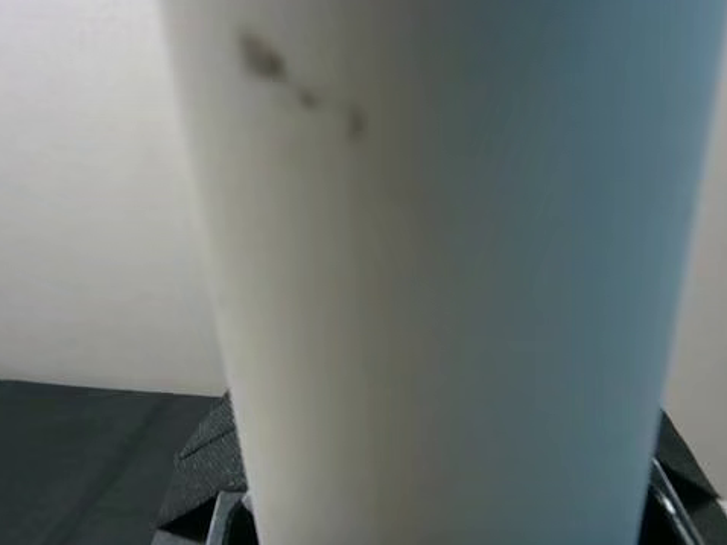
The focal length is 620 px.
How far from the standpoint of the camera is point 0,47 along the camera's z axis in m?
0.611

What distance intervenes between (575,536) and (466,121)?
0.150ft

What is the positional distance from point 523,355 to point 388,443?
16 mm

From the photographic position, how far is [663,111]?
0.158 feet

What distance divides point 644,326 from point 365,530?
0.035 meters

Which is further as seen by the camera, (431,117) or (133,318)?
(133,318)

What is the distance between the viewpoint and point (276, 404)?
6.3 centimetres

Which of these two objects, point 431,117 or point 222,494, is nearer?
point 431,117

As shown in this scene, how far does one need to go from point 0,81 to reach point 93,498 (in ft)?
1.380

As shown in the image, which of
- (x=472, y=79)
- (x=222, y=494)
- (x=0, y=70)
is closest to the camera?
(x=472, y=79)

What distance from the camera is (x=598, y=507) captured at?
0.065 meters

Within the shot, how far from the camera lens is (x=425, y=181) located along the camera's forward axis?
1.88 inches

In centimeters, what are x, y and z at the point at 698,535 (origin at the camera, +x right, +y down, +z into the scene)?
(3.7, 2.9, 6.9)

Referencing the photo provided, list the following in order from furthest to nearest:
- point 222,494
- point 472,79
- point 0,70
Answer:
point 0,70
point 222,494
point 472,79

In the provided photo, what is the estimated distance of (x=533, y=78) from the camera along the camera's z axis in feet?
0.147

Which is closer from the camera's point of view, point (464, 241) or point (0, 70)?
point (464, 241)

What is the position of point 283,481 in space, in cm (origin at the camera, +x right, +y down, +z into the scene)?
(-0.9, 2.3, 6.8)

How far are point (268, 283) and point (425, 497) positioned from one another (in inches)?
1.03

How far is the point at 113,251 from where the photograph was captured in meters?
0.661

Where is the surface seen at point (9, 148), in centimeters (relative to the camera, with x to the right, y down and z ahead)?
(-36.5, -12.8, 63.8)

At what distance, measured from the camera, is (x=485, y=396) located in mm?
56

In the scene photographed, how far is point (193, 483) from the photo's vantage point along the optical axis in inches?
2.90
